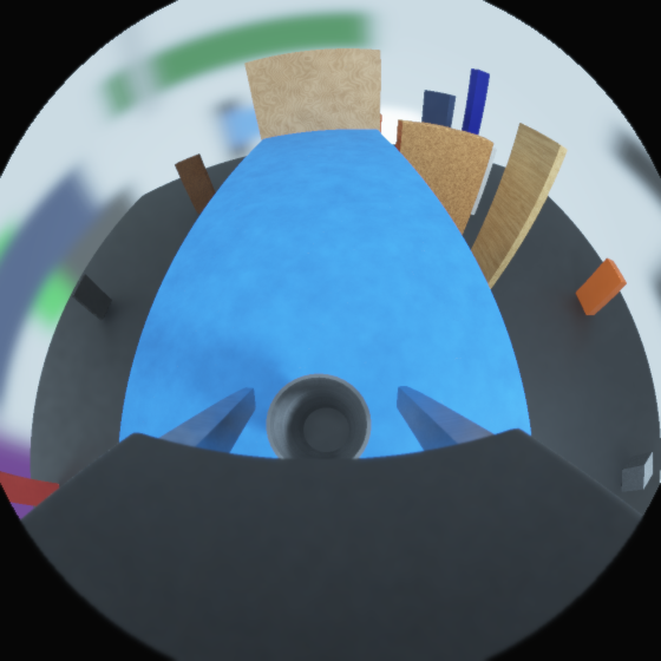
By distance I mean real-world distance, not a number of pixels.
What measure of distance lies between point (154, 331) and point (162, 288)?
0.09m

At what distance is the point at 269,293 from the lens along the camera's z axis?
30.4cm

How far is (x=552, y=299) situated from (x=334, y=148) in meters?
2.13

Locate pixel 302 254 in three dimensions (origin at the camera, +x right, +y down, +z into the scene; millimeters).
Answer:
(-43, -119, 337)

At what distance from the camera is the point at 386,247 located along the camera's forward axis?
1.098 ft

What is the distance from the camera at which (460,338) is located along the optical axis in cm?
25.3

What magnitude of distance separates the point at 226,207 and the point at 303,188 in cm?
19.3

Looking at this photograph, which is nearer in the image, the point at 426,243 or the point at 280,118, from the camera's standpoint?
the point at 426,243

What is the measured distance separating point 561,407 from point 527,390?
0.40m

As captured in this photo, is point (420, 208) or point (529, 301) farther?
point (529, 301)

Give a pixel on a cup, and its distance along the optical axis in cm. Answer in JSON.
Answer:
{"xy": [319, 419], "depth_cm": 21.8}

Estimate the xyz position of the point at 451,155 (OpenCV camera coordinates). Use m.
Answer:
(0.658, -0.953, 0.843)

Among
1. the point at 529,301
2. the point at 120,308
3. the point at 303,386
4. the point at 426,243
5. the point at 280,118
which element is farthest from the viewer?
the point at 120,308

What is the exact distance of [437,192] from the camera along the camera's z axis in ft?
3.54

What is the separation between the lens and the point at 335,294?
0.969 feet

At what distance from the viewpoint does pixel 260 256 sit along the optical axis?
34.3 centimetres

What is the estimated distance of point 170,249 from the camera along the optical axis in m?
1.90

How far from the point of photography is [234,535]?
0.03m
